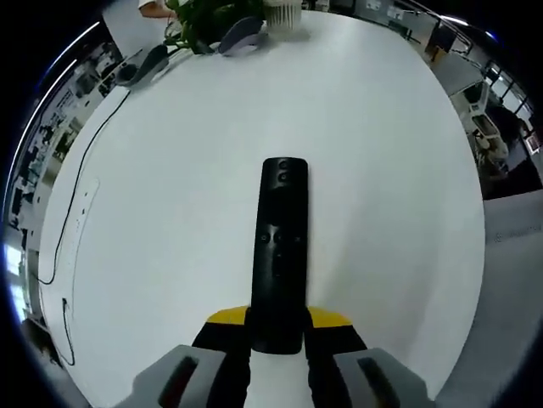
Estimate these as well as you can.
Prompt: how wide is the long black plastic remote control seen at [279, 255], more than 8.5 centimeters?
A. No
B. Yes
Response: A

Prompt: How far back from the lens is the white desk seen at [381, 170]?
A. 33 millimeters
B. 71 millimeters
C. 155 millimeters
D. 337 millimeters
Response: C

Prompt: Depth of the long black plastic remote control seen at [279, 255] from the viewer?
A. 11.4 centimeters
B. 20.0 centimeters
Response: A

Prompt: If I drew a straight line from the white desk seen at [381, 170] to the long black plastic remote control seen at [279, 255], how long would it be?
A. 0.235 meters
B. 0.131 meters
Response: B

